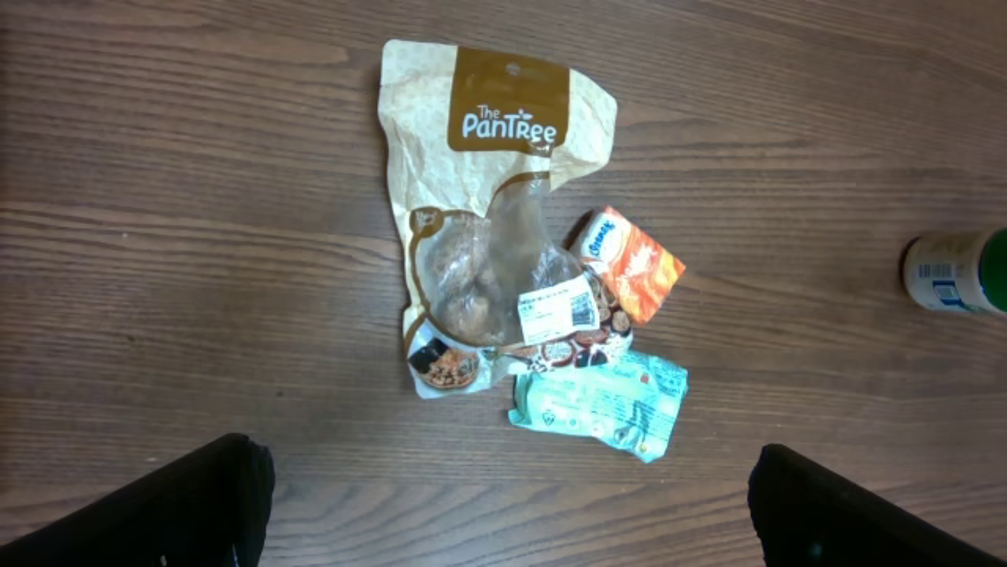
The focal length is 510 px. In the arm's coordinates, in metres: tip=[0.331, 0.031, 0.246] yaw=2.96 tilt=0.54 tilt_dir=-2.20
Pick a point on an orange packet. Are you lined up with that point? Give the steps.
Orange packet: pixel (638, 268)
Where the gripper would land: (410, 347)
Gap right in the image ≈ 0.152 m
Gap up in the image ≈ 0.053 m
Image right, in the arm's axes = (cos(yaw), sin(yaw)) = (cos(2.96), sin(2.96)) = (-0.984, 0.181)
Image up, in the arm's axes = (-sin(yaw), cos(yaw)) = (-0.181, -0.984)
Move = gap right * image right + gap up * image up = 0.152 * (-0.984, 0.181) + 0.053 * (-0.181, -0.984) = (-0.159, -0.025) m
Goal = tip + move = (0.331, 0.031) + (-0.159, -0.025) = (0.172, 0.006) m
Distance to move = sqrt((-0.159)^2 + (-0.025)^2) = 0.161 m
Lined up (within 0.02 m)? 0.161 >= 0.02, so no
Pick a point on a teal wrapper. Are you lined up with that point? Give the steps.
Teal wrapper: pixel (609, 402)
Where the gripper would land: (410, 347)
Gap right in the image ≈ 0.132 m
Gap up in the image ≈ -0.038 m
Image right, in the arm's axes = (cos(yaw), sin(yaw)) = (cos(2.96), sin(2.96)) = (-0.984, 0.181)
Image up, in the arm's axes = (-sin(yaw), cos(yaw)) = (-0.181, -0.984)
Move = gap right * image right + gap up * image up = 0.132 * (-0.984, 0.181) + (-0.038) * (-0.181, -0.984) = (-0.123, 0.061) m
Goal = tip + move = (0.331, 0.031) + (-0.123, 0.061) = (0.208, 0.092) m
Distance to move = sqrt((-0.123)^2 + 0.061^2) = 0.137 m
Lined up (within 0.02 m)? 0.137 >= 0.02, so no
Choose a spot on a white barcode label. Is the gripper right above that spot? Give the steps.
White barcode label: pixel (557, 309)
Where the gripper would land: (410, 347)
Gap right in the image ≈ 0.085 m
Gap up in the image ≈ 0.026 m
Image right, in the arm's axes = (cos(yaw), sin(yaw)) = (cos(2.96), sin(2.96)) = (-0.984, 0.181)
Image up, in the arm's axes = (-sin(yaw), cos(yaw)) = (-0.181, -0.984)
Move = gap right * image right + gap up * image up = 0.085 * (-0.984, 0.181) + 0.026 * (-0.181, -0.984) = (-0.088, -0.010) m
Goal = tip + move = (0.331, 0.031) + (-0.088, -0.010) = (0.243, 0.021) m
Distance to move = sqrt((-0.088)^2 + (-0.010)^2) = 0.089 m
Lined up (within 0.02 m)? 0.089 >= 0.02, so no
